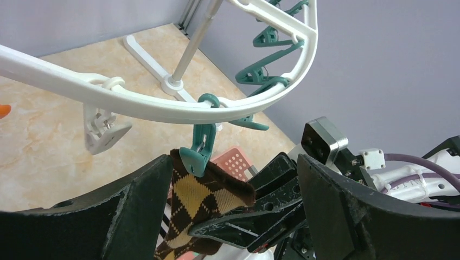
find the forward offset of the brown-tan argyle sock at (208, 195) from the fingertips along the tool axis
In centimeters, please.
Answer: 1.0 centimeters
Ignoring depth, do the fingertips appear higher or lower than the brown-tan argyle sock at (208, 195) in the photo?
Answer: higher
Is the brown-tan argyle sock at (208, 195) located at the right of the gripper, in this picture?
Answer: no
